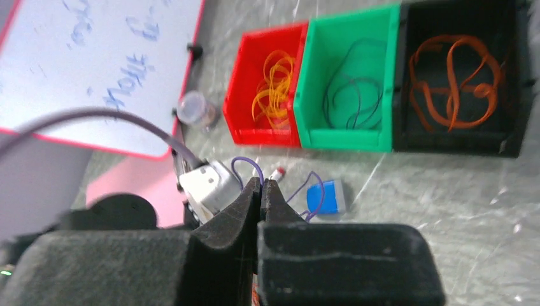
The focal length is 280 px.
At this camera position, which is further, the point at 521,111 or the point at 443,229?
the point at 443,229

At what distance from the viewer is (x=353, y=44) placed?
16.39 inches

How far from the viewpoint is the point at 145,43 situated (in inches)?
21.76

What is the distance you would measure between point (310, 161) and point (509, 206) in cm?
23.8

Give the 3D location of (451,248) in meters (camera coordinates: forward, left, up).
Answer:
(0.305, -0.196, -0.108)

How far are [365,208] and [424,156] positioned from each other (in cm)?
9.9

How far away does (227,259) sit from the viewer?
0.149ft

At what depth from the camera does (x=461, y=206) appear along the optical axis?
1.024ft

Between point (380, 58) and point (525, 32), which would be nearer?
point (525, 32)

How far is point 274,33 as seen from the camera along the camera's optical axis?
0.432 m

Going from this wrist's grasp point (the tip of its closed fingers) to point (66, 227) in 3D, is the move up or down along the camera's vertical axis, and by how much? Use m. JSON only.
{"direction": "down", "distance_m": 0.038}

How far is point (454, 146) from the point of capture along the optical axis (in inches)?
11.92

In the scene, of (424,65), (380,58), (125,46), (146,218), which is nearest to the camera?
(146,218)

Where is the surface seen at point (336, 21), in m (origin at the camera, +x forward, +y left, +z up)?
(0.381, -0.085, 0.180)

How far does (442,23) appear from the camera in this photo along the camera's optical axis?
0.346 m

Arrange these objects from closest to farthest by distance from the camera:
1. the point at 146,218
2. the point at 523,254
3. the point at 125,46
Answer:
the point at 146,218 < the point at 523,254 < the point at 125,46

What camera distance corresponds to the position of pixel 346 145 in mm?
362

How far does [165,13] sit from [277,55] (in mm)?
289

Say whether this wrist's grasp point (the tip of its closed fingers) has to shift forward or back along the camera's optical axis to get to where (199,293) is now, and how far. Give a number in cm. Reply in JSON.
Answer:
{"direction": "back", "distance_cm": 11.0}

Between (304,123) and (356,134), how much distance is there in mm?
70

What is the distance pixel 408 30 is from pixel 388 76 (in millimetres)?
68

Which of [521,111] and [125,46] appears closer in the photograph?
[521,111]

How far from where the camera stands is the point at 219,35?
61.6 centimetres

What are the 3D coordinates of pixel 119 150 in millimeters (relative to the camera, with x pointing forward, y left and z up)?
(499, 283, 3)

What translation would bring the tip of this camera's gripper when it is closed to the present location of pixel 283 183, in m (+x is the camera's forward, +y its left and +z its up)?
(0.278, -0.019, -0.030)

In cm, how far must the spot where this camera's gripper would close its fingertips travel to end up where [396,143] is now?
23.7

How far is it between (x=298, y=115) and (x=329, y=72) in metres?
0.123
